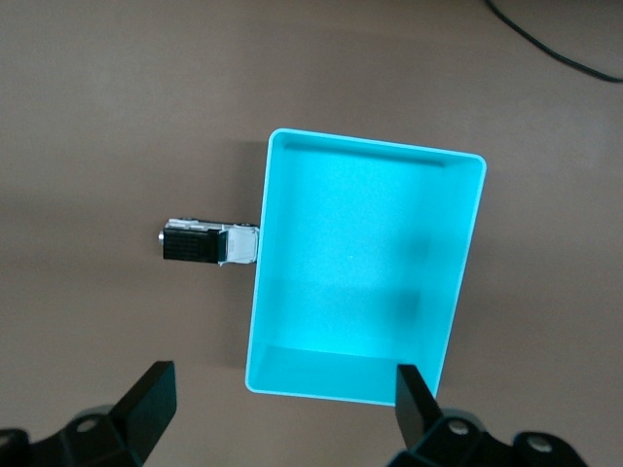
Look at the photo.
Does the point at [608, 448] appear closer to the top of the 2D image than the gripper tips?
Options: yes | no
no
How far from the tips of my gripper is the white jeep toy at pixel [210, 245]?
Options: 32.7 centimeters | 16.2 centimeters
32.7 centimeters
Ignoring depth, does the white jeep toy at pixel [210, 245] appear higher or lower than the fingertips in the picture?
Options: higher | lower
higher
